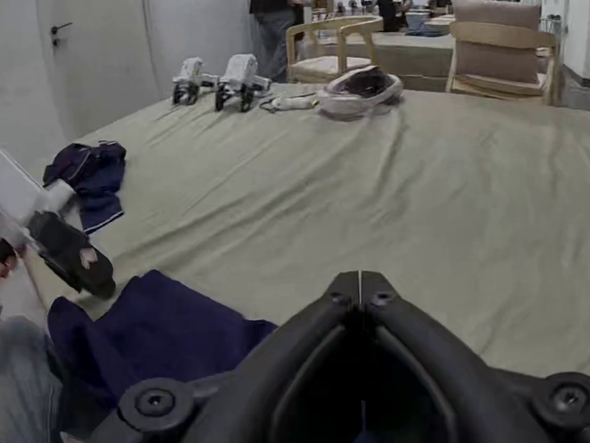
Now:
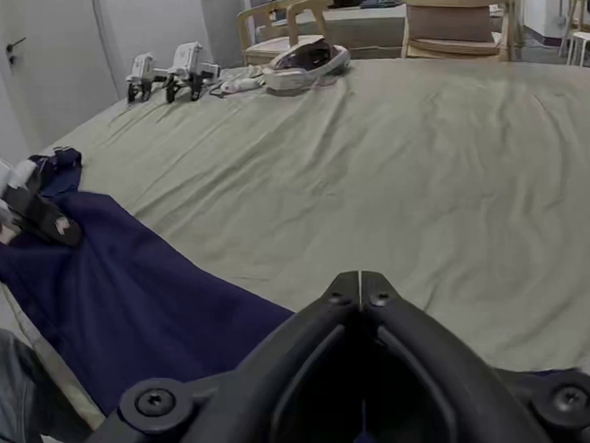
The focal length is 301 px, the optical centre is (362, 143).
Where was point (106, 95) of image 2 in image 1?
[148, 92]
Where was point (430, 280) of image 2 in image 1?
[490, 321]
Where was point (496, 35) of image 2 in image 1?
[540, 76]
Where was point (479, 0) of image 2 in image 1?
[527, 42]
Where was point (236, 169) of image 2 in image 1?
[295, 191]
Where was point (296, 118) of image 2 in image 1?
[354, 146]
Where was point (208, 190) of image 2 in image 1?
[266, 210]
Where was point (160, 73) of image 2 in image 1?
[208, 79]
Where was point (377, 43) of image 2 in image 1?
[420, 72]
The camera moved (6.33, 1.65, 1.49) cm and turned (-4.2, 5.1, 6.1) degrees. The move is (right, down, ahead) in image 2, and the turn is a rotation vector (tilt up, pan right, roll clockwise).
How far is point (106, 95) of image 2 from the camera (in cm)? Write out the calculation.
Same point in image 1: (148, 92)
Lens distortion: too large to triangulate
Estimated depth ~ 174.2 cm
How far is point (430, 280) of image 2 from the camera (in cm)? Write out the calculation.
Same point in image 1: (490, 321)
Lens distortion: too large to triangulate
Estimated depth ~ 28.3 cm
